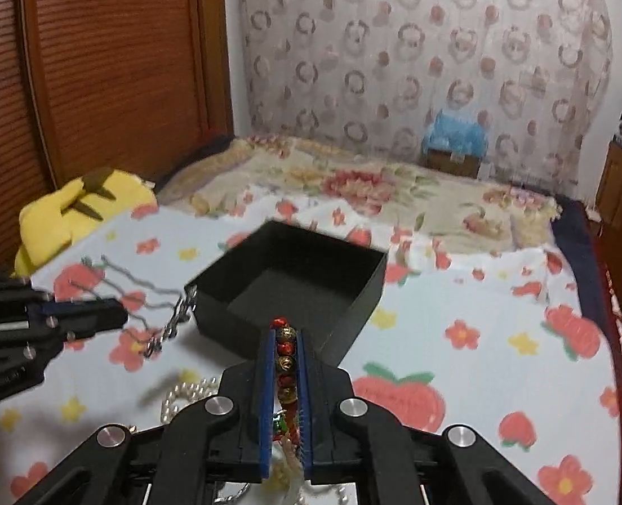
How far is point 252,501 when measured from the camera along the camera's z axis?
0.18 m

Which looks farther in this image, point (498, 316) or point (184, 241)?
point (184, 241)

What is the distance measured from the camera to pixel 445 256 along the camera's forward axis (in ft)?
2.67

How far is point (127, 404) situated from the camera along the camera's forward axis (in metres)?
0.23

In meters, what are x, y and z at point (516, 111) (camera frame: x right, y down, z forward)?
(1.186, -0.795, 1.612)

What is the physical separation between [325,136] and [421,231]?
1409 millimetres

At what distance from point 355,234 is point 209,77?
0.95 meters

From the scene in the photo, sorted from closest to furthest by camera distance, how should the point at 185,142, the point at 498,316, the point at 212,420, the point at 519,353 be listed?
1. the point at 212,420
2. the point at 519,353
3. the point at 498,316
4. the point at 185,142

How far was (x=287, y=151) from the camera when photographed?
140.8 cm

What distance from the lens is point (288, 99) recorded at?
2149 millimetres

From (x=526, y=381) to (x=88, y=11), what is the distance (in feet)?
4.07

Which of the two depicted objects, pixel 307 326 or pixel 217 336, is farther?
pixel 307 326

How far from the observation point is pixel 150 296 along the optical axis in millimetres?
342

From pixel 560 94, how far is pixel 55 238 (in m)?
2.27

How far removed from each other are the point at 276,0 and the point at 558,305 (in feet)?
7.15

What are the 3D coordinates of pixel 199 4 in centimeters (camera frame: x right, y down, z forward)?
(-42.2, -98.8, 106.2)

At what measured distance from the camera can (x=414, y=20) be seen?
158.2cm

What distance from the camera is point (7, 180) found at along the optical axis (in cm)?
65.0

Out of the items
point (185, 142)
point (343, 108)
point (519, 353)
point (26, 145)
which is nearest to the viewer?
point (519, 353)

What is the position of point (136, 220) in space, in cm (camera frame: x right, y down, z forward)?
(-26.4, -4.9, 47.9)

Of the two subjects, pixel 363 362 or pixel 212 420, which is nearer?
pixel 212 420

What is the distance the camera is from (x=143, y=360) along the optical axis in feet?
0.90

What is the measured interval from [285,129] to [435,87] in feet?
3.42
